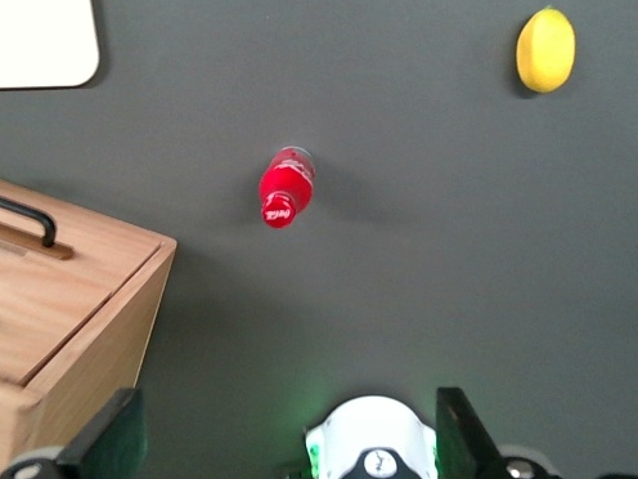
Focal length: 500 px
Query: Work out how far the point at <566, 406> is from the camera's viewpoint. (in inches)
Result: The depth is 27.0 in.
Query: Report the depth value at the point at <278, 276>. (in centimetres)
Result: Its depth is about 62.2 cm.
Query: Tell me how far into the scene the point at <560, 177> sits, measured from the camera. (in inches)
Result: Approximately 23.2 in.
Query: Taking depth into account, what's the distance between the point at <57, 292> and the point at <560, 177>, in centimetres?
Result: Roughly 54.8 cm in a straight line.
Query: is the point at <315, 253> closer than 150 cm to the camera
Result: Yes
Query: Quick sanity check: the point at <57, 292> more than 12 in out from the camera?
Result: Yes
